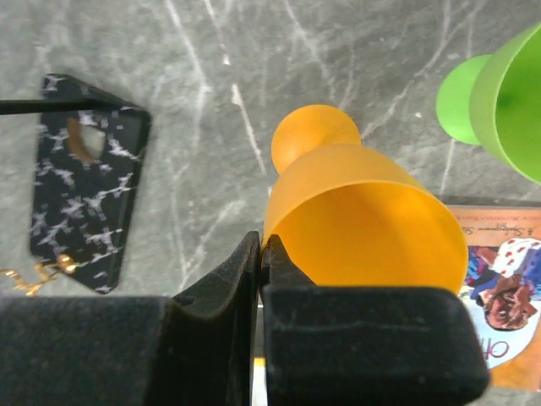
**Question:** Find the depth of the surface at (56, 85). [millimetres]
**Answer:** 377 mm

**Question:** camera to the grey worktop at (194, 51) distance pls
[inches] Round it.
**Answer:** 13 in

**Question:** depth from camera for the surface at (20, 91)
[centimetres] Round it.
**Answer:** 42 cm

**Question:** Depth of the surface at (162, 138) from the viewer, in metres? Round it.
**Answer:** 0.38 m

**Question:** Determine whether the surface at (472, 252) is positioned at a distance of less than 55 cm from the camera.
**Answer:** yes

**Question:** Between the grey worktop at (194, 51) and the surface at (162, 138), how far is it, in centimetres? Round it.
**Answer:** 10 cm

